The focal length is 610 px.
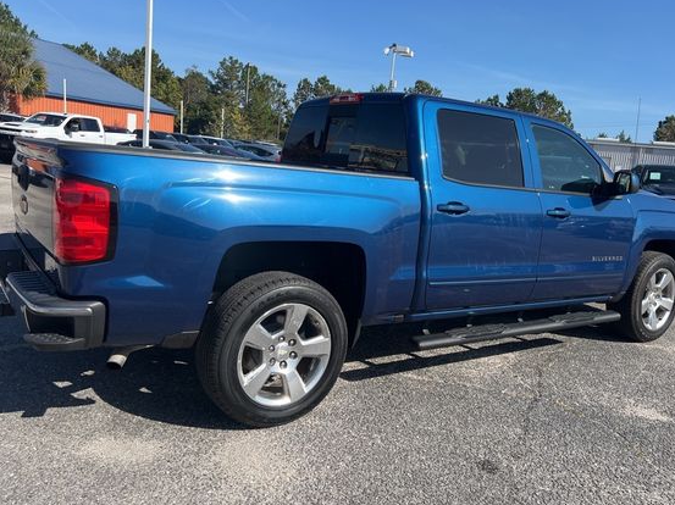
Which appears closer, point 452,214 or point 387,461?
point 387,461

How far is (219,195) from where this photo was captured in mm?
3033

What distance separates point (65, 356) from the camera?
417cm

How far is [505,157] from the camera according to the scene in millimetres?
4363

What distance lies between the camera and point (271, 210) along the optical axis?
126 inches

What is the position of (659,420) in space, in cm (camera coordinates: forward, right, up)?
(392, 209, -109)

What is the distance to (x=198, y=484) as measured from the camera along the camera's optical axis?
2.87m

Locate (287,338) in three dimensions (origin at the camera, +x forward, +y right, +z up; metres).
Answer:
(3.44, -0.28, -0.48)

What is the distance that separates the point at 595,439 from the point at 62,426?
3019 mm

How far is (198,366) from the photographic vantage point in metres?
3.29

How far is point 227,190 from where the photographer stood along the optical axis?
10.0 ft

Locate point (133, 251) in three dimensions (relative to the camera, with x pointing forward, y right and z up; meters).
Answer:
(2.91, -0.97, 0.00)

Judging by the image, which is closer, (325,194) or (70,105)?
(325,194)

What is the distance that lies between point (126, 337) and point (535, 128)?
3291 millimetres

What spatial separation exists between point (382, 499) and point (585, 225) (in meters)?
2.87

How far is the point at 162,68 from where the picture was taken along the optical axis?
3075 inches

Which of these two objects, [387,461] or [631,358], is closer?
[387,461]

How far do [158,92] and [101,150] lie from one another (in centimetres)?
7041

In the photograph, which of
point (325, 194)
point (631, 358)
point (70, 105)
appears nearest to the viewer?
point (325, 194)

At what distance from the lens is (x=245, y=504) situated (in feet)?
9.04

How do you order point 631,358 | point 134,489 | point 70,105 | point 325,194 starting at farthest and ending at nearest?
point 70,105 → point 631,358 → point 325,194 → point 134,489

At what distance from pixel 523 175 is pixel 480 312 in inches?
41.7

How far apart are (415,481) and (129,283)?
1.70 m
